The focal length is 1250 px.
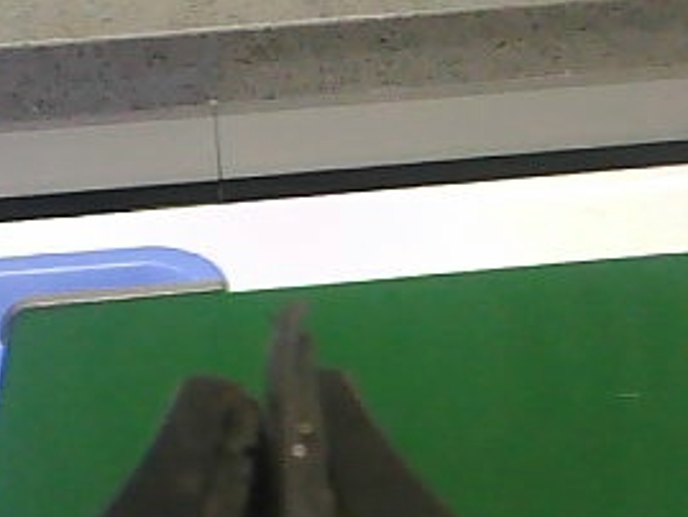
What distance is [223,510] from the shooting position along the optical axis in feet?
0.302

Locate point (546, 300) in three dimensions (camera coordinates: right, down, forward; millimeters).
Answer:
(68, 14, 435)

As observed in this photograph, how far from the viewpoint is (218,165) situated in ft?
2.015

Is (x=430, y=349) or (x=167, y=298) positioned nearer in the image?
(x=430, y=349)

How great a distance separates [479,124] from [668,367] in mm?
235

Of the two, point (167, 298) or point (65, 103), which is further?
point (65, 103)

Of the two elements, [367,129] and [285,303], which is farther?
[367,129]

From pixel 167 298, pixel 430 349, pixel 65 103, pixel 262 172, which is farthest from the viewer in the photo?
pixel 262 172

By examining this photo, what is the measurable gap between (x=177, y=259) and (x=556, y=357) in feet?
0.604

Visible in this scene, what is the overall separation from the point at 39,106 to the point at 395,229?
0.584ft

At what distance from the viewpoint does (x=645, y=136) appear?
62.8cm

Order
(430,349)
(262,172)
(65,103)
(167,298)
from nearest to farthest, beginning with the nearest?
(430,349) → (167,298) → (65,103) → (262,172)

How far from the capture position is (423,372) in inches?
15.97

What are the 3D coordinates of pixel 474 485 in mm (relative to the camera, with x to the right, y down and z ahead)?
(37, 64, 365)

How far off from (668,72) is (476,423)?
284mm

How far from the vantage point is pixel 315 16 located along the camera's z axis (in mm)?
575

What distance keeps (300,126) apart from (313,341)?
207mm

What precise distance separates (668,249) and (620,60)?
9.4 centimetres

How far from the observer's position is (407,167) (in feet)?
2.054

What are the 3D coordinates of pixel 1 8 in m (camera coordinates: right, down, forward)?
(-0.167, -0.121, 0.596)

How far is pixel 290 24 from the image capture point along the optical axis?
57.0 centimetres

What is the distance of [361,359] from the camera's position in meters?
0.413

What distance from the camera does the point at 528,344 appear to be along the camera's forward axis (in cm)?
41.6
